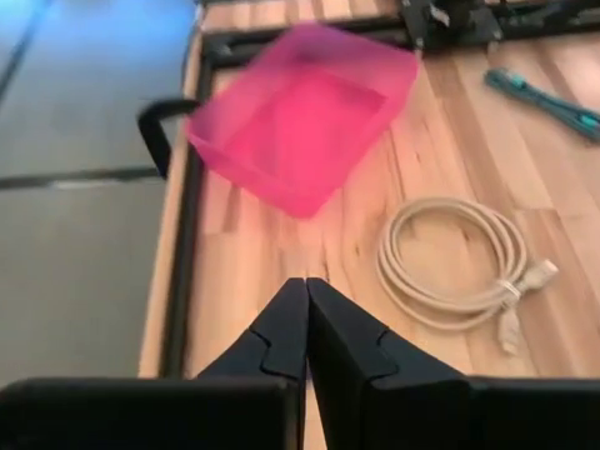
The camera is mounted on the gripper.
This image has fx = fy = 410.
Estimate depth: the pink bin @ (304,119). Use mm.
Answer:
The depth is 558 millimetres.
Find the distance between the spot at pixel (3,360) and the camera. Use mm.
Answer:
About 1278 millimetres from the camera.
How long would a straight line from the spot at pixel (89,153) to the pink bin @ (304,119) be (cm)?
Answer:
Around 156.4 centimetres.
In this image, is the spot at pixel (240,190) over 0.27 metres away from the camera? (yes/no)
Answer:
yes
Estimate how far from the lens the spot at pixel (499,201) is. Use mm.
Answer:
That's 475 millimetres.
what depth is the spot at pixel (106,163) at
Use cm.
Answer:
Approximately 173.6 centimetres.
